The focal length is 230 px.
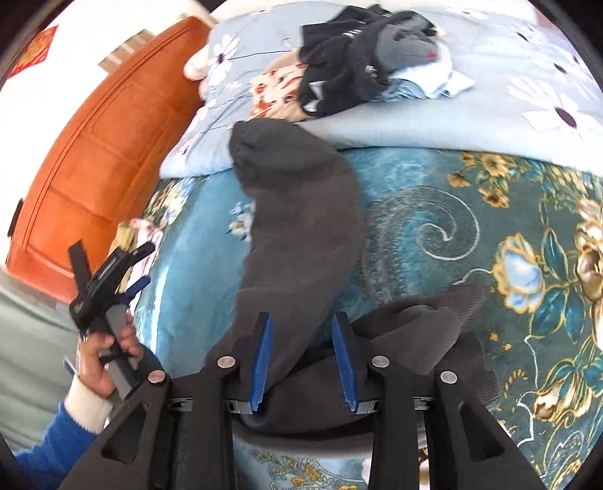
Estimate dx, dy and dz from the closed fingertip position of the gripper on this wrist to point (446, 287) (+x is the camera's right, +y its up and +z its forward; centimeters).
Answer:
(15.0, 0.7, 7.5)

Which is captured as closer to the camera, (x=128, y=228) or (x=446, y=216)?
(x=446, y=216)

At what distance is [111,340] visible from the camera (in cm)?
21.2

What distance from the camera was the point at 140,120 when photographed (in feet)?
2.42

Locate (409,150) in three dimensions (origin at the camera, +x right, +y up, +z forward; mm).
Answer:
(160, 160, 288)

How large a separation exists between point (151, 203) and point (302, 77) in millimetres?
809

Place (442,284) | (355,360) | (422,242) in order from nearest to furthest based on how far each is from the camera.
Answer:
(355,360)
(442,284)
(422,242)

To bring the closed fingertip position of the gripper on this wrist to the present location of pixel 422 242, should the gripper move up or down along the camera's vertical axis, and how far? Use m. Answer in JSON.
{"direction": "up", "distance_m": 0.056}

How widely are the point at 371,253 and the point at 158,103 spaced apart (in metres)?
1.20

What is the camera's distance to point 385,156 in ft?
1.01

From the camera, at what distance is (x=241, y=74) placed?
0.62 meters

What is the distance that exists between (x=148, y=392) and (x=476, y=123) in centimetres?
39.0

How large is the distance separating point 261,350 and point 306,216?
22.9 cm

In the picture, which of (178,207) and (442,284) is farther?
(178,207)

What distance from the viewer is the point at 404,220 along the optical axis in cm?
25.9

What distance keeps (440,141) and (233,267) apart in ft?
1.28

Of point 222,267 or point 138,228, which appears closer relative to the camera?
point 222,267

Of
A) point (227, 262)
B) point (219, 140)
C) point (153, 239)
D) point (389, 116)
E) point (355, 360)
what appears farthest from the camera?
point (153, 239)

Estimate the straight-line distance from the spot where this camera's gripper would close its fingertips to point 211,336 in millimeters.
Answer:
293

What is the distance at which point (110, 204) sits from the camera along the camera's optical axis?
743mm

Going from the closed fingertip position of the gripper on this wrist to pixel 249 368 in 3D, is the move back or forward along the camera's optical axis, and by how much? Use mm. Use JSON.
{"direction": "back", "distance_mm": 57}

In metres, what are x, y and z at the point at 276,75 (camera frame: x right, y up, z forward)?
(-0.060, 0.457, 0.441)

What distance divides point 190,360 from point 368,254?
0.36m

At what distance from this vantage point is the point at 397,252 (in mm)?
251

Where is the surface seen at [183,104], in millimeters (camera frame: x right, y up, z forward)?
(-607, 805, 893)

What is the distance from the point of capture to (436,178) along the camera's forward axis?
252 millimetres

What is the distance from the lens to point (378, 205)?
28.7 centimetres
